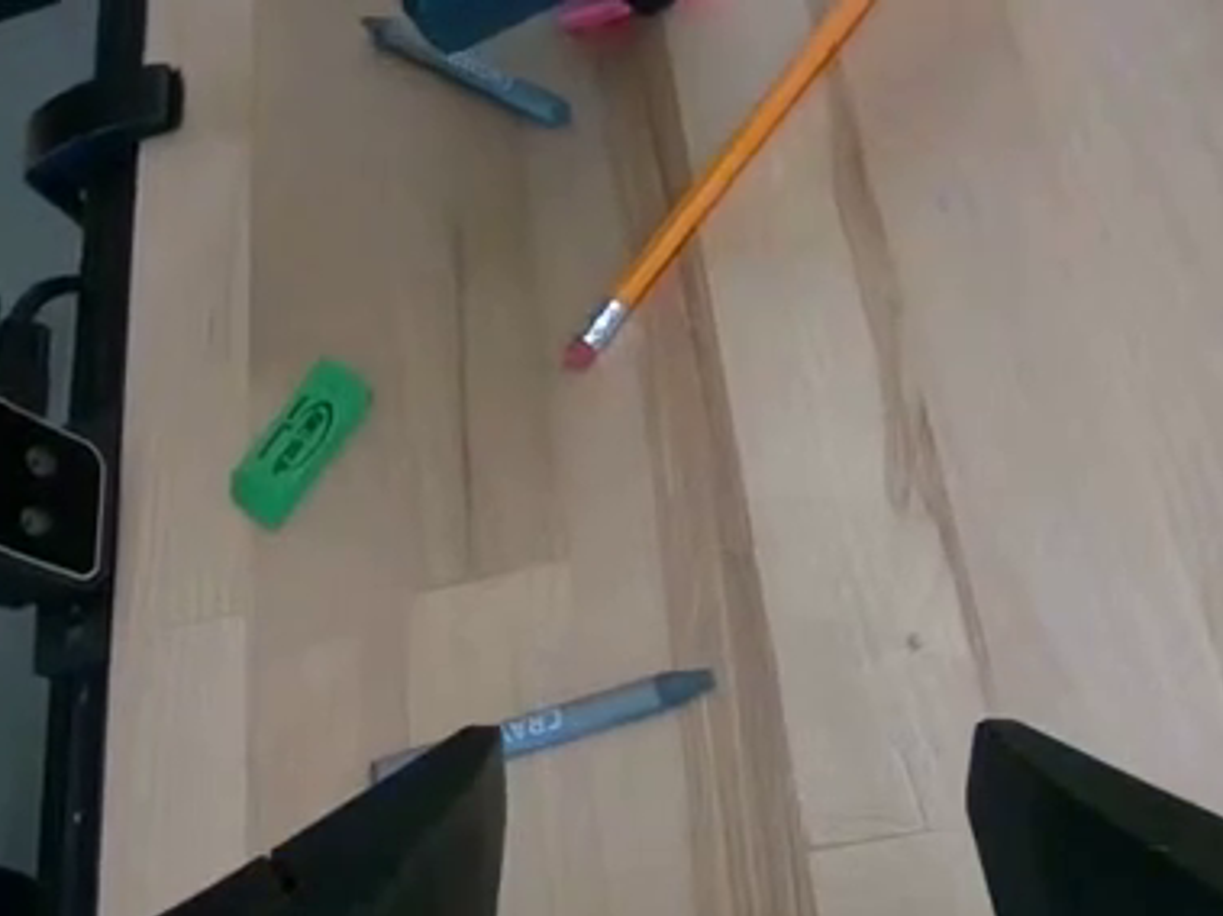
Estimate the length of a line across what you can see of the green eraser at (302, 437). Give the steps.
Physical size ~ 5.0 cm
Endpoints: (245, 512), (354, 372)
Size in the image = sqrt((354 - 245)**2 + (512 - 372)**2) = 177 px
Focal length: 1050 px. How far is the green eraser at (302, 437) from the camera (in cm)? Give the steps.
Depth = focal length * physical size / size in the image = 1050 * 5.0 / 177 = 29.7 cm
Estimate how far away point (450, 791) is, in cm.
8.6
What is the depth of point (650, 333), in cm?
28.2
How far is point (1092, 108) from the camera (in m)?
0.27
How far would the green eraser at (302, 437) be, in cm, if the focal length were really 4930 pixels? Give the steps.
Depth = focal length * physical size / size in the image = 4930 * 5.0 / 177 = 139.3 cm
